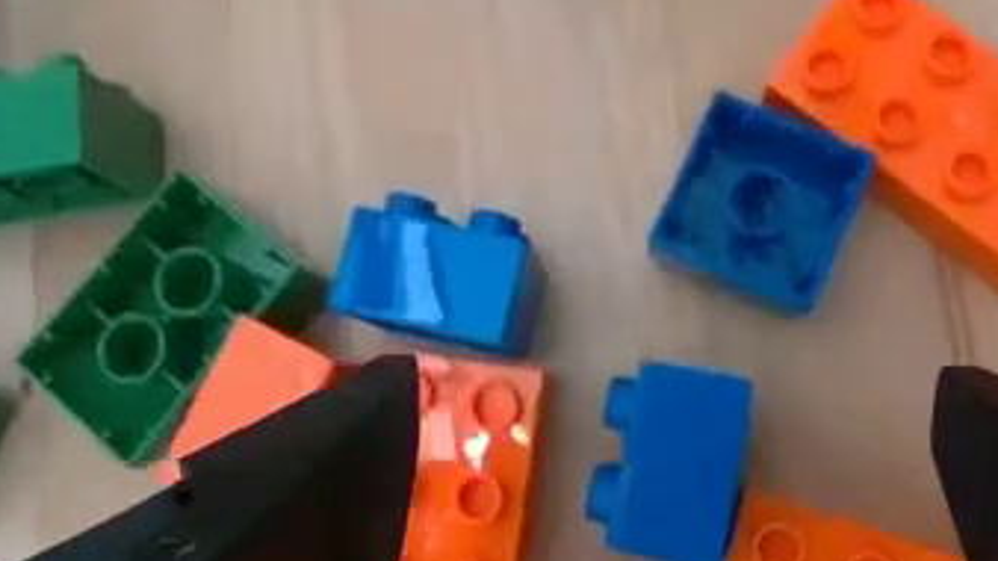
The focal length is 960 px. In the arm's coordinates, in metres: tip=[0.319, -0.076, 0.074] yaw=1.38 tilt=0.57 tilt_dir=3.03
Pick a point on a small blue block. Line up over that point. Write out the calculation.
Small blue block: pixel (671, 462)
Where the gripper would land: (680, 430)
Offset right in the picture ≈ -0.002 m
Offset up in the picture ≈ -0.005 m
Picture right, in the arm's axes = (cos(yaw), sin(yaw)) = (cos(1.38), sin(1.38)) = (0.190, 0.982)
Picture up, in the arm's axes = (-sin(yaw), cos(yaw)) = (-0.982, 0.190)
Move = offset right × picture right + offset up × picture up = -0.002 × (0.190, 0.982) + (-0.005) × (-0.982, 0.190) = (0.005, -0.003) m
New position = tip + move = (0.319, -0.076) + (0.005, -0.003) = (0.324, -0.079) m
Distance to move = √(0.005² + (-0.003)²) = 0.006 m
Lined up before the move (within 0.02 m)? 0.006 < 0.02, so yes
